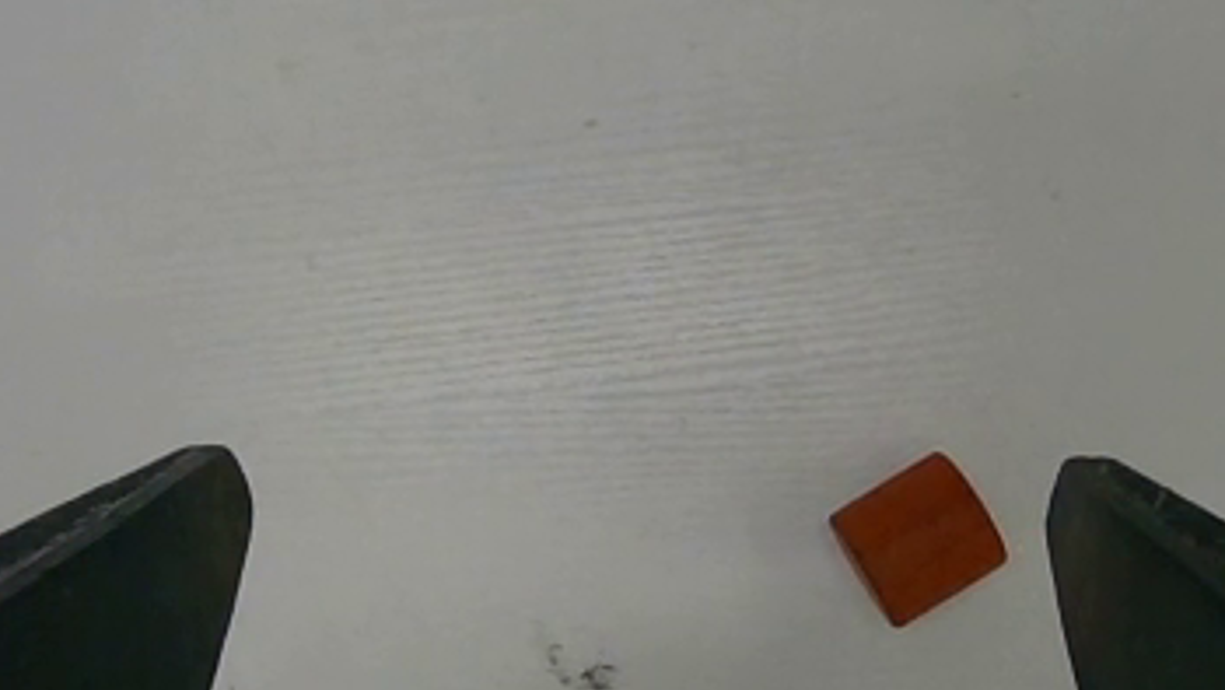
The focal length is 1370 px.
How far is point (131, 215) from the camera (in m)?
0.326
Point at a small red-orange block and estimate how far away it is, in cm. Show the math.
Position in the image: (915, 534)
Endpoints: (863, 573), (979, 501)
Size in the image = sqrt((979 - 863)**2 + (573 - 501)**2) = 137 px
Physical size ~ 3.0 cm
Depth = focal length * physical size / size in the image = 1370 * 3.0 / 137 = 30.0 cm
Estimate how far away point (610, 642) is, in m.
0.313
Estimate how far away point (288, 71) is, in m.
0.330
